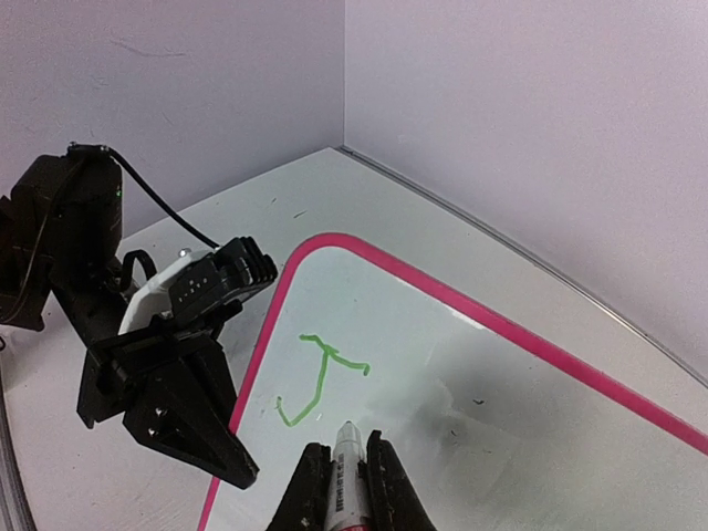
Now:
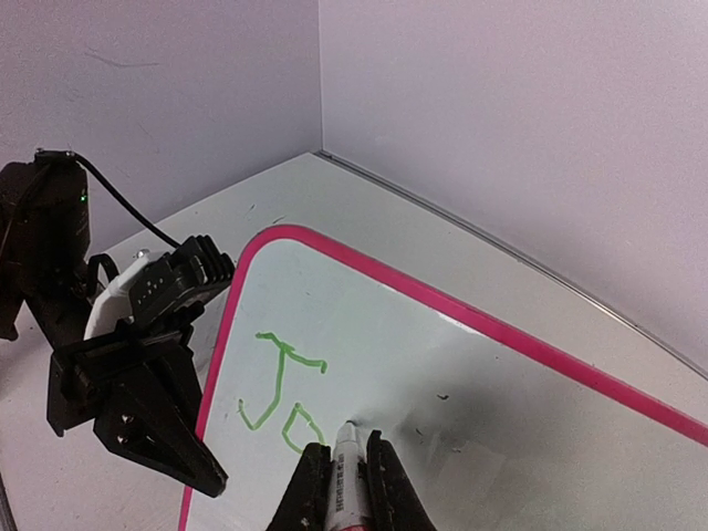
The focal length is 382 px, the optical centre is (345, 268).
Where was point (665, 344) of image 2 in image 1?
[672, 353]
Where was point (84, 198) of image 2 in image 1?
[119, 194]
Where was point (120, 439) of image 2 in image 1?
[151, 432]
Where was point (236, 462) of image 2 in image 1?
[269, 457]
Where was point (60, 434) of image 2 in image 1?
[90, 426]
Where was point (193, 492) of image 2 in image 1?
[220, 484]
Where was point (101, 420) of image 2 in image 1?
[132, 413]
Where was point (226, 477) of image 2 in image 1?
[257, 470]
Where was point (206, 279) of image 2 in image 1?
[251, 280]
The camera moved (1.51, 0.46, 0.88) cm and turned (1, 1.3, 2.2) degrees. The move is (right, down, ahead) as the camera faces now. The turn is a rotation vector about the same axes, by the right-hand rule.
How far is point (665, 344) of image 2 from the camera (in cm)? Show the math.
In image 1: (672, 353)
Lens distortion: too large to triangulate
Estimated depth ~ 40.8 cm
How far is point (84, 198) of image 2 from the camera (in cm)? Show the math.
In image 1: (119, 194)
Lens distortion: too large to triangulate
Estimated depth ~ 19.0 cm
